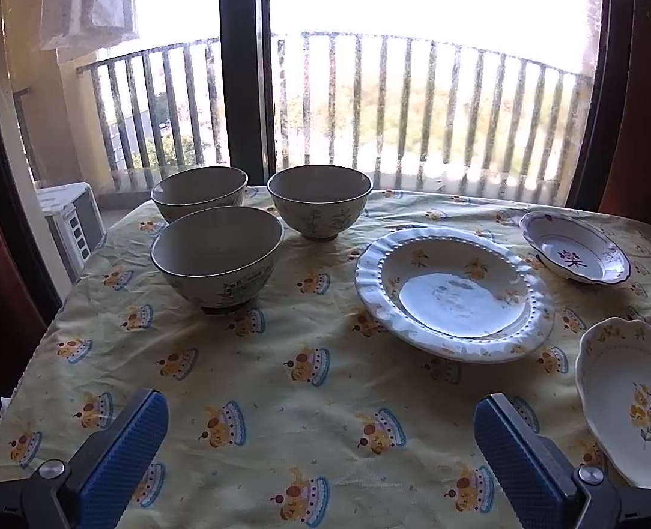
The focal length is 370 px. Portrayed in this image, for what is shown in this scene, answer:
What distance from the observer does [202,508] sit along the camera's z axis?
19.3 cm

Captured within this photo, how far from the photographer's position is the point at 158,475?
0.686 ft

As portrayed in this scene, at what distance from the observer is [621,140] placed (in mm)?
531

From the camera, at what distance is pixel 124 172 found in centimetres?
227.0

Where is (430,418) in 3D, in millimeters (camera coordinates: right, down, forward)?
(81, 116, 257)

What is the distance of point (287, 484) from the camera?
0.698ft

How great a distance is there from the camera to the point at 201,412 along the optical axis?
0.256 metres

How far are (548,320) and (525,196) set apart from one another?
59.1 centimetres

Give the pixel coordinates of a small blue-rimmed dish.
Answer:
[575, 248]

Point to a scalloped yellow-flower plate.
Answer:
(632,406)

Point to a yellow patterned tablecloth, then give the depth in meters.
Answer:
(291, 406), 0.267 meters

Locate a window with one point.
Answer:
[255,16]

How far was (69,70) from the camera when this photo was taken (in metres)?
1.689

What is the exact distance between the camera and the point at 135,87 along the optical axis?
191.0cm

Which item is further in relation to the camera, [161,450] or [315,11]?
[315,11]

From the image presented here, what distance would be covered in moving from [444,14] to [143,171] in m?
2.232

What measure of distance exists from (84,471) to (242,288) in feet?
0.815

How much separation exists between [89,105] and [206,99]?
0.882 m

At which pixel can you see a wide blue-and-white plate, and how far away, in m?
[453, 295], 0.370 m

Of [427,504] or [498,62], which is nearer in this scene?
[427,504]

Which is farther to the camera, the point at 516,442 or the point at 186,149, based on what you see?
the point at 186,149

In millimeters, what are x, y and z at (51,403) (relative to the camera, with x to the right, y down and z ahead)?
(-237, 116, 237)
